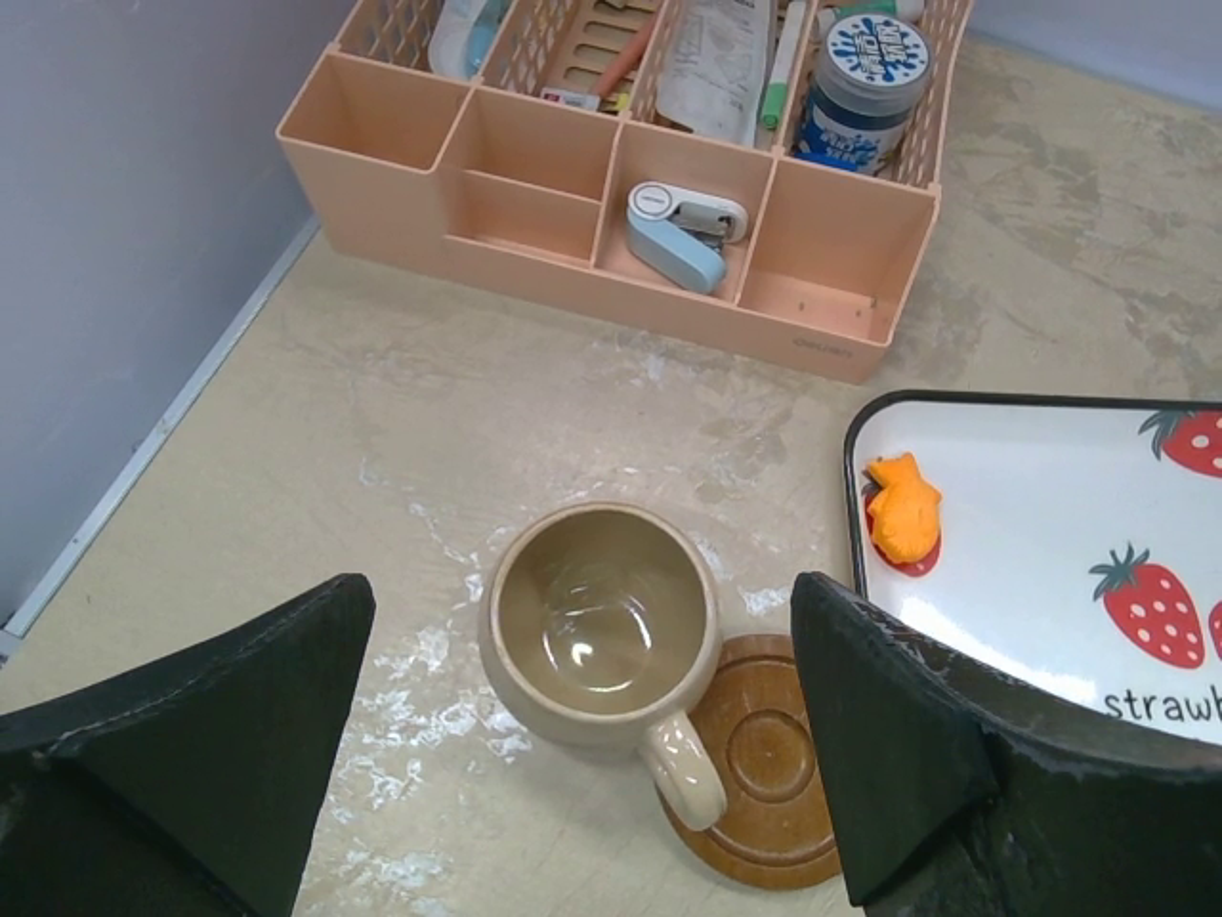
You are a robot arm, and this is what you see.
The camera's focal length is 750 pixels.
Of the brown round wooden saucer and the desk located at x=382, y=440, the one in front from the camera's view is the brown round wooden saucer.
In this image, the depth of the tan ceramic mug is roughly 354 mm.
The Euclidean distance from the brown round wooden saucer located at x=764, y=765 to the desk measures 253 mm.
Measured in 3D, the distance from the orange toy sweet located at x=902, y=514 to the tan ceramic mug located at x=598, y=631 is 161 mm.
